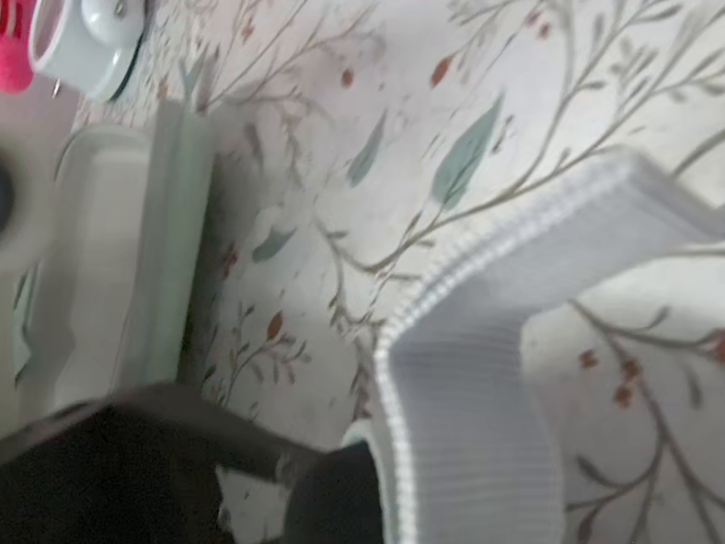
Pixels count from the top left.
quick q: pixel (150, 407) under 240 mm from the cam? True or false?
true

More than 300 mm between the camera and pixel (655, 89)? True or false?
false

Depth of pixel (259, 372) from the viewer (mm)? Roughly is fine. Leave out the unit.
231

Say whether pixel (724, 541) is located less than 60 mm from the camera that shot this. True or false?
false

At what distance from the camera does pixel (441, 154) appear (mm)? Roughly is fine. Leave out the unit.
174

